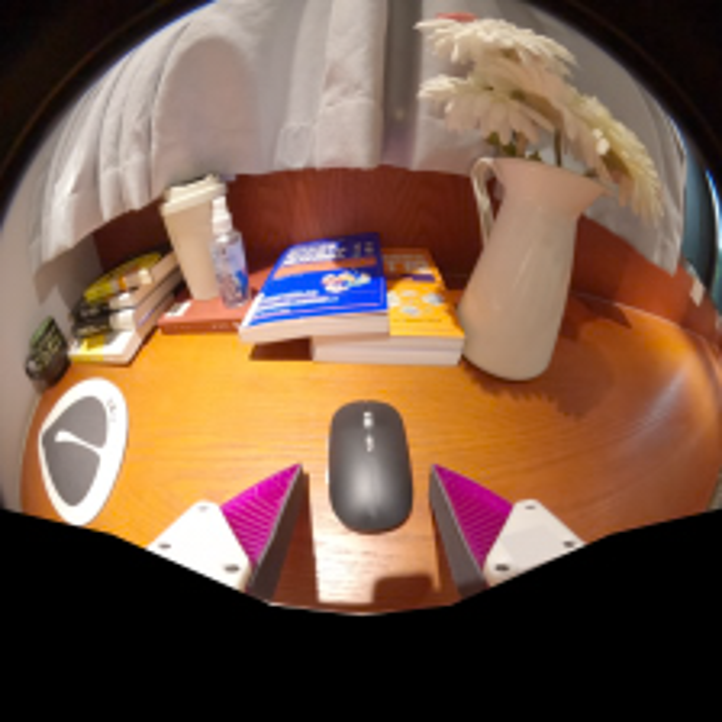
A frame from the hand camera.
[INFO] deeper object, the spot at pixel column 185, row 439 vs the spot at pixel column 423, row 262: the spot at pixel column 423, row 262
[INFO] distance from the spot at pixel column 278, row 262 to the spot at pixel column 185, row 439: 25.9 centimetres
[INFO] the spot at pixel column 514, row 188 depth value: 17.7 centimetres
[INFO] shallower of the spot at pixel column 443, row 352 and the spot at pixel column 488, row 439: the spot at pixel column 488, row 439
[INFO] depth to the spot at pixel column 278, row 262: 36.2 centimetres
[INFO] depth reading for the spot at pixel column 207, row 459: 20.3 centimetres
